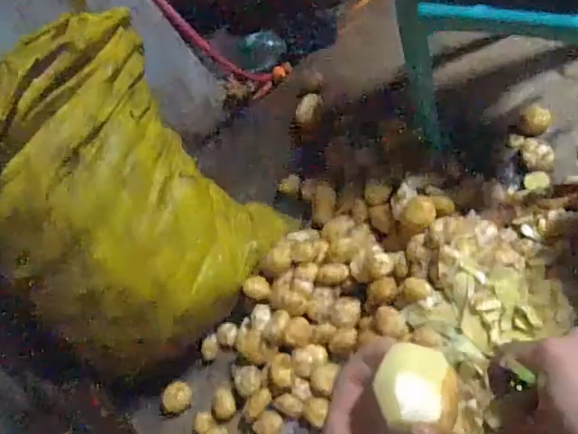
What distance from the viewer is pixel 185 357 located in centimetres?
107.5

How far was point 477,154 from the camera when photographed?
3.426 ft

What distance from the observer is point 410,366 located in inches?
11.72

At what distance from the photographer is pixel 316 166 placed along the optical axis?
1.199 metres

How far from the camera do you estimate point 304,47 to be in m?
1.372

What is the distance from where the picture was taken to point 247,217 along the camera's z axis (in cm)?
108.9

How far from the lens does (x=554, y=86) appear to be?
1054mm

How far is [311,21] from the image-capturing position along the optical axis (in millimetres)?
1390
